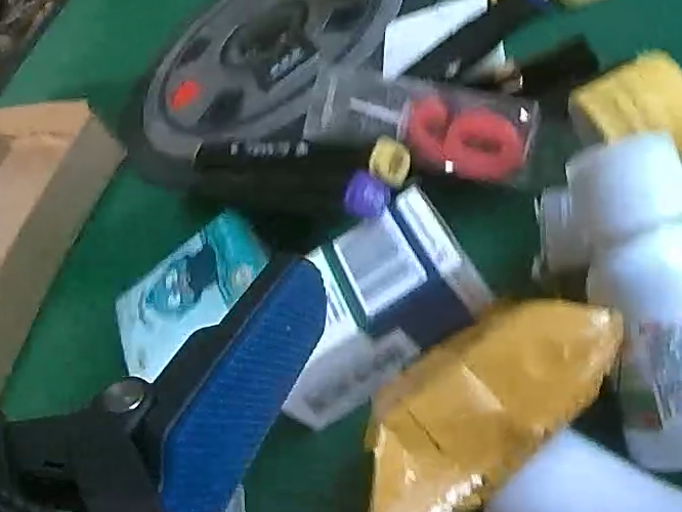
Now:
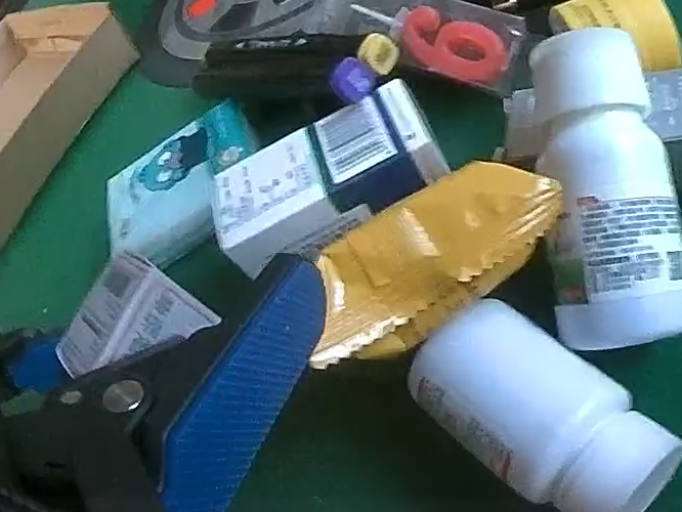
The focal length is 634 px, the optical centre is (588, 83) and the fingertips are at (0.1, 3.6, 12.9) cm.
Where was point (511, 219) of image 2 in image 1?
[577, 364]
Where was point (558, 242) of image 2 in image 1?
[623, 368]
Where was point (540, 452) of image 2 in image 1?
out of view
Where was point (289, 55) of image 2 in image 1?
[291, 163]
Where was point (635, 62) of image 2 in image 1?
[678, 167]
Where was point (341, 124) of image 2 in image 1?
[362, 244]
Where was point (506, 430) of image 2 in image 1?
out of view
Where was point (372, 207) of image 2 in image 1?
[413, 338]
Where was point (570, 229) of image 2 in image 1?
[635, 357]
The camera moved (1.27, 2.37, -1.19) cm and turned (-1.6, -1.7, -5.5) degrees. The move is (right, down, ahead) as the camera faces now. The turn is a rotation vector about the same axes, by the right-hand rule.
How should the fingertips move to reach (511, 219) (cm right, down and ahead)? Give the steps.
Same point in image 1: (577, 364)
Lens distortion: too large to triangulate
Depth ~ 13.6 cm
Right of the camera = (x - centre x) * depth / focal length = (511 - 588) * 13.6 / 634 = -1.7 cm
Down from the camera = (y - centre y) * depth / focal length = (219 - 83) * 13.6 / 634 = 2.9 cm
From the fingertips = (right, down, depth) - fingertips = (-1.7, 2.9, 13.6) - (0.1, 3.6, 12.9) = (-1.8, -0.7, 0.7) cm
Between the fingers? maybe
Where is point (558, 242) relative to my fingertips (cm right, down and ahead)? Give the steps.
Same point in image 1: (623, 368)
Lens distortion: too large to triangulate
Depth ~ 14.4 cm
Right of the camera = (x - centre x) * depth / focal length = (558 - 588) * 14.4 / 634 = -0.7 cm
Down from the camera = (y - centre y) * depth / focal length = (242 - 83) * 14.4 / 634 = 3.6 cm
From the fingertips = (right, down, depth) - fingertips = (-0.7, 3.6, 14.4) - (0.1, 3.6, 12.9) = (-0.8, 0.0, 1.5) cm
Between the fingers? maybe
